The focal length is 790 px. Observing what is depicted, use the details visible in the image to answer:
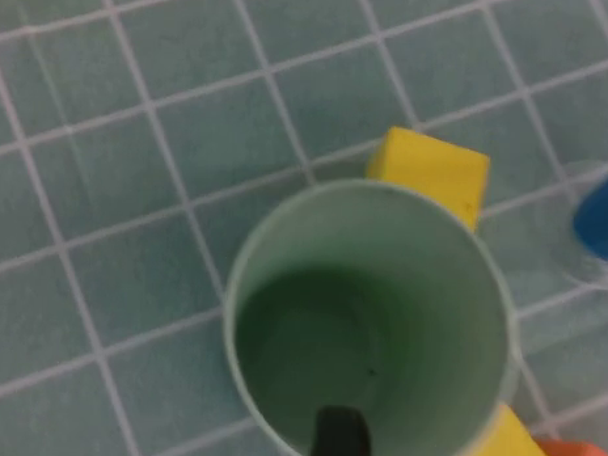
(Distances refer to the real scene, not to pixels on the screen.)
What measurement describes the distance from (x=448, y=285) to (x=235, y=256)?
0.304ft

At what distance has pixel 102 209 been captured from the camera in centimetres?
30.2

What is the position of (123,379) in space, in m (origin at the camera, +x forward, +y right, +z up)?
(0.284, -0.065, -0.055)

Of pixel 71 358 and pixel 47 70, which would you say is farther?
pixel 47 70

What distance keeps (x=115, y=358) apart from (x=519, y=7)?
0.764 ft

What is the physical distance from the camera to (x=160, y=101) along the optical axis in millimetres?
320

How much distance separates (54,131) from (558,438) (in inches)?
8.94

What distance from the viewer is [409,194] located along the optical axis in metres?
0.233

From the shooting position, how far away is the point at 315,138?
0.327 m

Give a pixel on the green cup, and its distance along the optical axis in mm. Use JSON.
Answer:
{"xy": [374, 323], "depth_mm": 299}

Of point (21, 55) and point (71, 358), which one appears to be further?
point (21, 55)

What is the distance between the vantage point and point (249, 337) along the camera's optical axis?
0.294 meters

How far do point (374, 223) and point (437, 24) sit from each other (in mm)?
140

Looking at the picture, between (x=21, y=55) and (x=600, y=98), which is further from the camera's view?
(x=600, y=98)

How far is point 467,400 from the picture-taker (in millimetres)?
228

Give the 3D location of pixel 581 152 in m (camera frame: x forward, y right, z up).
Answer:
(0.348, 0.118, 0.032)

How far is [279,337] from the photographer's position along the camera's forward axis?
297 millimetres

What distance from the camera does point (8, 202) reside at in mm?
296
